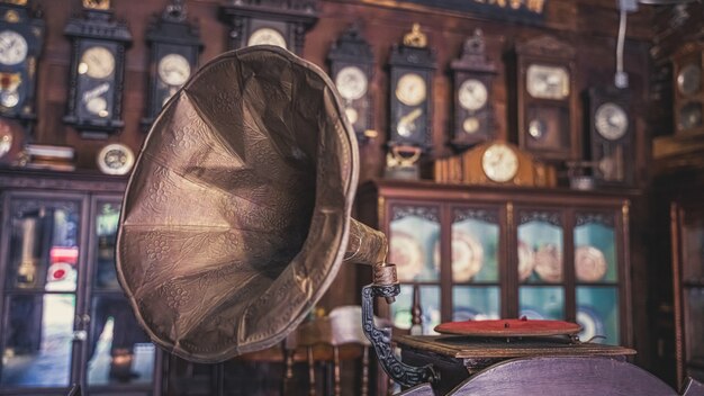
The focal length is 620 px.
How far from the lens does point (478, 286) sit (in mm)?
3393

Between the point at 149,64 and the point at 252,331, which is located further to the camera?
the point at 149,64

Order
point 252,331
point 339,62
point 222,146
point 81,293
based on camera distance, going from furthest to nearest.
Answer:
point 339,62
point 81,293
point 222,146
point 252,331

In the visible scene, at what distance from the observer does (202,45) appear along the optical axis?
343 cm

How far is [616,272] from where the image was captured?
3646mm

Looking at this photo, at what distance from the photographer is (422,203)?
11.0 ft

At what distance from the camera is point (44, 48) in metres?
3.29

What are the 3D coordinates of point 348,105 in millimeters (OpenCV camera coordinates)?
(-23, -539, 3586)

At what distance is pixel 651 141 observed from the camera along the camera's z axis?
4.25 metres

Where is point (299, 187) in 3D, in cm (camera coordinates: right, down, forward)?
(-13, -3, 158)

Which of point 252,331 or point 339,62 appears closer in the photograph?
point 252,331

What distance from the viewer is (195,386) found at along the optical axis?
3318 millimetres

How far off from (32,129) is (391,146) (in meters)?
1.95

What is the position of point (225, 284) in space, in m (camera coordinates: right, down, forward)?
(-0.30, 0.20, 1.46)

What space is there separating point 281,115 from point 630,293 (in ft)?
9.70

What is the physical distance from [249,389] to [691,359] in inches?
99.8

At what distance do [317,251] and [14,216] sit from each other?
7.78 ft

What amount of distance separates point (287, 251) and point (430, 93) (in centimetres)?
236

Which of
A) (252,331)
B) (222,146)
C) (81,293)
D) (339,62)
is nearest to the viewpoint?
(252,331)

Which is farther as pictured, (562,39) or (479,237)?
(562,39)

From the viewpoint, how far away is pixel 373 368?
3254 millimetres

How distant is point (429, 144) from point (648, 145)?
5.51 feet

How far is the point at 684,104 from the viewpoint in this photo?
390 cm
